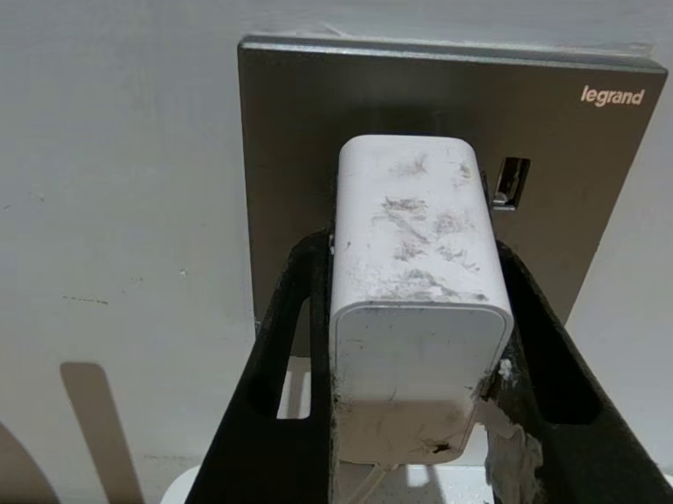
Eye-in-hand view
The z-distance from the camera to the spot at (481,319) is 9.2 cm.
The z-distance from the camera to the spot at (526,228) is 13.4 cm.
The z-distance from the camera to the spot at (6,124) is 13.0 cm.
The z-distance from the camera to the spot at (639,306) is 15.8 cm.
